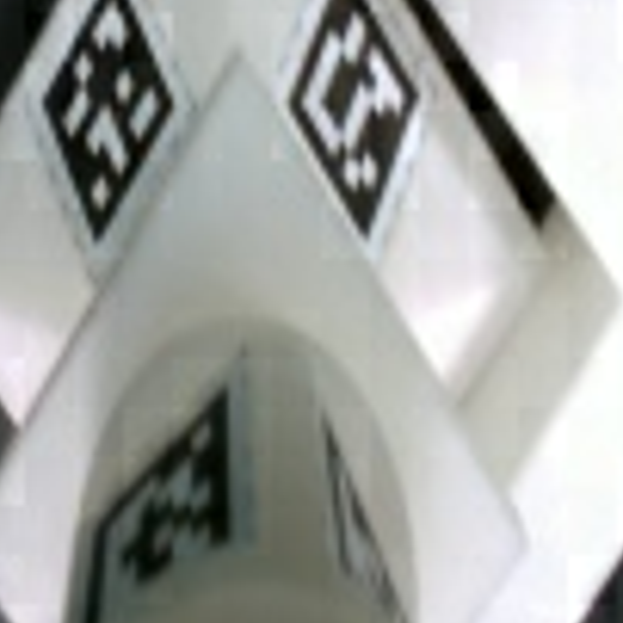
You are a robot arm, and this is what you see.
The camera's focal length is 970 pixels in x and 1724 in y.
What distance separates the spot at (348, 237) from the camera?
The spot at (348, 237) is at a depth of 0.128 metres.
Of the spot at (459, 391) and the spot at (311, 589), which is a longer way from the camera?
Ranking the spot at (459, 391) and the spot at (311, 589) by depth, the farther comes out as the spot at (459, 391).
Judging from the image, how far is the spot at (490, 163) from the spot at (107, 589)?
The spot at (107, 589) lies at a distance from the spot at (490, 163) of about 0.097 metres.
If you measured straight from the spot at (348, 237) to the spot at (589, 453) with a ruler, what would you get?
The spot at (589, 453) lies at a distance from the spot at (348, 237) of about 0.069 metres.
